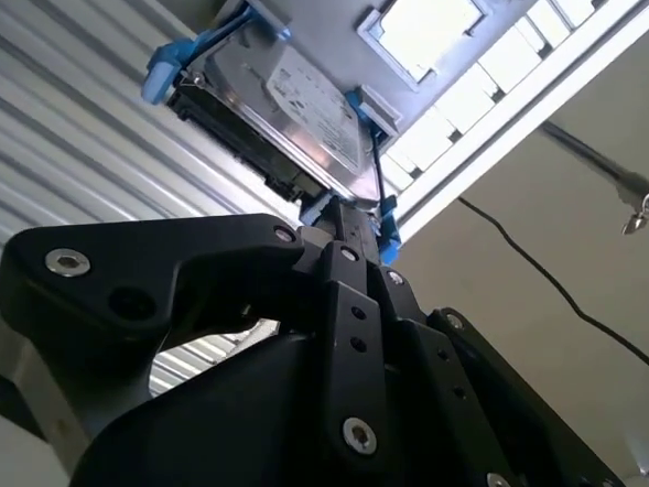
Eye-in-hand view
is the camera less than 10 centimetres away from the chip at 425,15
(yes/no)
No

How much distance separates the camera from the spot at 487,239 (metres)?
1.366 metres

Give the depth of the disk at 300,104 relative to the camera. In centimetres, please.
20.9 centimetres

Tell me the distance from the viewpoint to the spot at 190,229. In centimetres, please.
9.7 centimetres

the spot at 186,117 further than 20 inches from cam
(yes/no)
No

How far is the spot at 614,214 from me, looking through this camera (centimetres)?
129.8 centimetres

